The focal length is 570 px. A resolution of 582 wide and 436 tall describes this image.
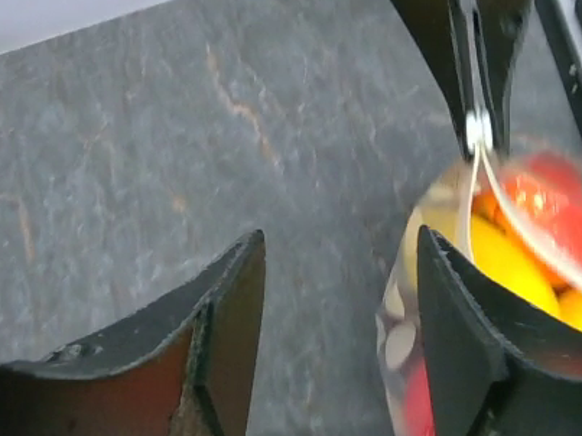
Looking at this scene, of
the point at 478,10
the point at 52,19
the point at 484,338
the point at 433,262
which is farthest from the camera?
the point at 52,19

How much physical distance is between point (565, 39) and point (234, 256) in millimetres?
463

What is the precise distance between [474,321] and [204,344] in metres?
0.041

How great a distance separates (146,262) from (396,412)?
304mm

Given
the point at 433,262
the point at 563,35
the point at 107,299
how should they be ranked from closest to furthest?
the point at 433,262 → the point at 563,35 → the point at 107,299

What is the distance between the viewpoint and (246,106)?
570 millimetres

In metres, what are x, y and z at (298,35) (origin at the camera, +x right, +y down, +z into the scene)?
(0.007, -0.190, 0.579)

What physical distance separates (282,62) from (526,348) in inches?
20.95

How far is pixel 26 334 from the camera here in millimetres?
569

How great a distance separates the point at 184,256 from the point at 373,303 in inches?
7.27

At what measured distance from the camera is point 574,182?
0.295m

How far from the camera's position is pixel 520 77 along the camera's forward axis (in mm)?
475

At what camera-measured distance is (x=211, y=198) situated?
547 mm

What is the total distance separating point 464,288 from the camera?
101 mm

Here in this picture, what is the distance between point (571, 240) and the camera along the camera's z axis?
262mm

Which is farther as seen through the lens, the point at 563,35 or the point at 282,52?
the point at 282,52

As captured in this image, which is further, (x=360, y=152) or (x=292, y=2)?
(x=292, y=2)

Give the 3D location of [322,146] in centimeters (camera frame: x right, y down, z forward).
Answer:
(3.0, -6.6, 52.3)

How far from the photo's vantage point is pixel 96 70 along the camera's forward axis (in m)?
0.665

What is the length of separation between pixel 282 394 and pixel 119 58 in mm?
425

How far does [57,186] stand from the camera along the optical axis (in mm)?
622

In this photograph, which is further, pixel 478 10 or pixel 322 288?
pixel 322 288

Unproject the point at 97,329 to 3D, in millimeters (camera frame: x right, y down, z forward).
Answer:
(-175, 101, 542)
